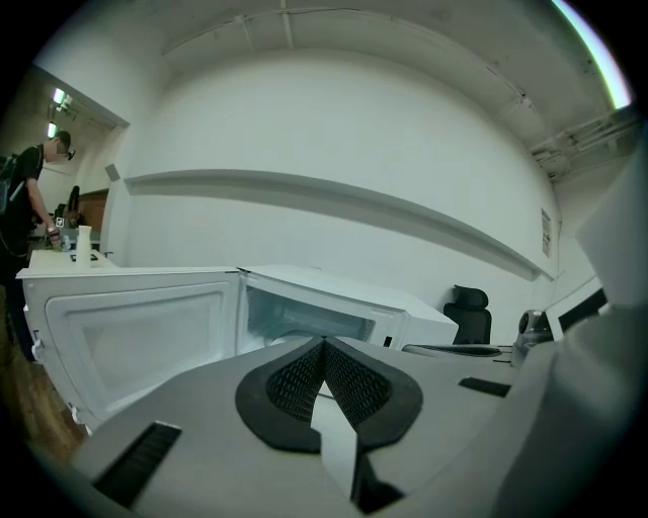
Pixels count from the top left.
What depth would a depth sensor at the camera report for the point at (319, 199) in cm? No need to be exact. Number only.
94

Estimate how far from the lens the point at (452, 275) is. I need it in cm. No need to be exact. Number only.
94

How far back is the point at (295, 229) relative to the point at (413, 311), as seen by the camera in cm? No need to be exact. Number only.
70

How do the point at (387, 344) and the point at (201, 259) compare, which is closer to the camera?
point at (387, 344)

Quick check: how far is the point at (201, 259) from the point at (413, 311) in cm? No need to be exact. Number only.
131

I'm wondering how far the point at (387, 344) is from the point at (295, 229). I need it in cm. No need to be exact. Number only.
85

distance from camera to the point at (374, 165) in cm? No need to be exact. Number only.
78

